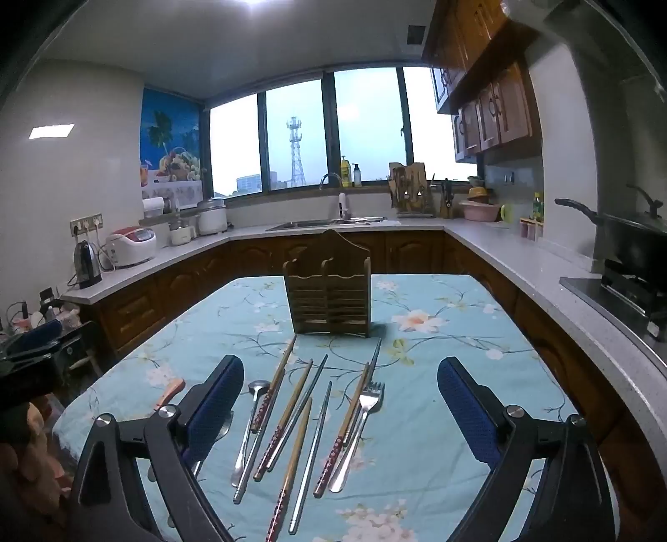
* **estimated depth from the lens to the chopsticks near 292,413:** 0.29m.
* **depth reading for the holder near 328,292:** 0.44m.
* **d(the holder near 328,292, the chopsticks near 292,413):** 0.21m.
